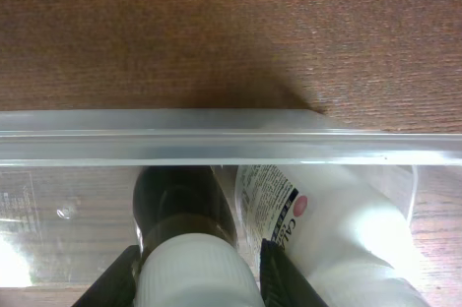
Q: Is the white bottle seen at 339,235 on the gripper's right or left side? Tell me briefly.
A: Right, no doubt.
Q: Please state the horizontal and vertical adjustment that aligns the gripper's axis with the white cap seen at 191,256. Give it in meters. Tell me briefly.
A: Roughly 0.001 meters to the right and 0.016 meters up.
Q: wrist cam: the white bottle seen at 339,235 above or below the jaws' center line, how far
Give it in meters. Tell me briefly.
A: Should be 0.017 meters up.
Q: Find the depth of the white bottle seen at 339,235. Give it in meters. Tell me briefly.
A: 0.080 meters, roughly.
